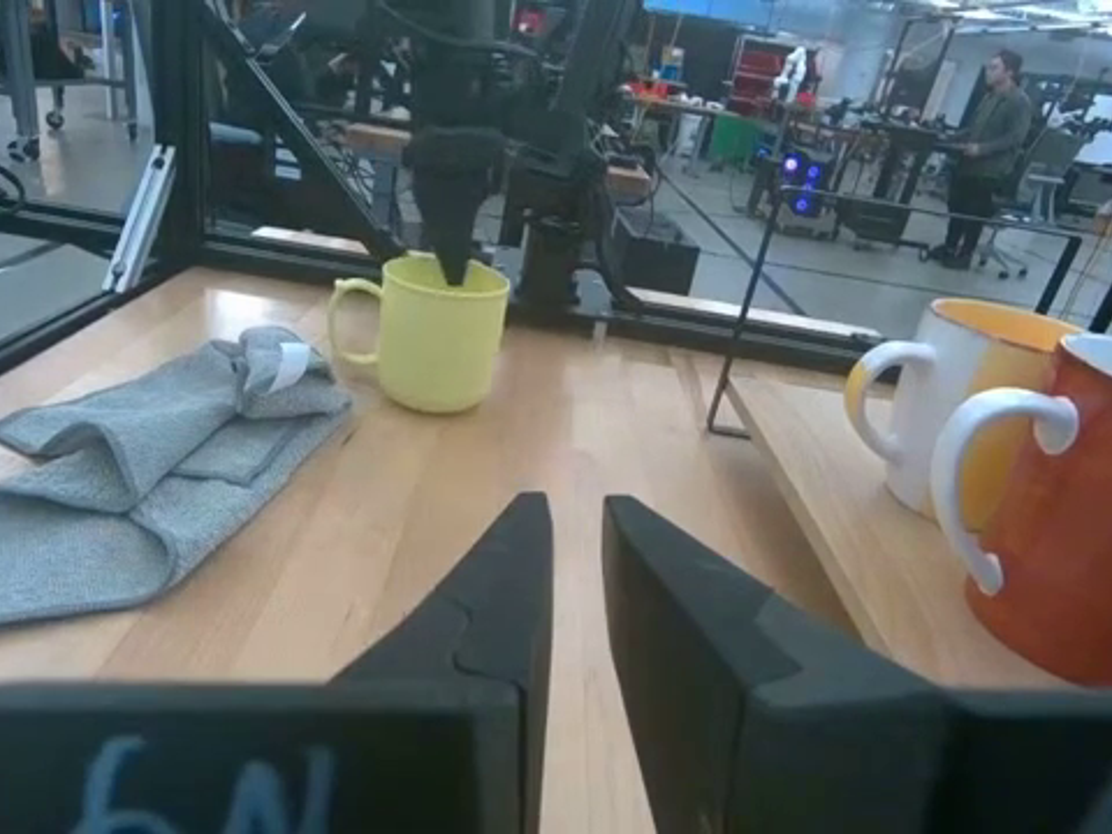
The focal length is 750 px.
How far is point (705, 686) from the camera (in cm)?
6.6
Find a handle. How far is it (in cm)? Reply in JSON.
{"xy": [997, 404], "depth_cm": 27.3}
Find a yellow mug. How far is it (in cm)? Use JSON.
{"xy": [441, 320], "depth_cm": 48.7}
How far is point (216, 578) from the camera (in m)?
0.34
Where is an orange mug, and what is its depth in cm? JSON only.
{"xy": [1101, 554], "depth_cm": 26.7}
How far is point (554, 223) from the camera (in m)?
0.68
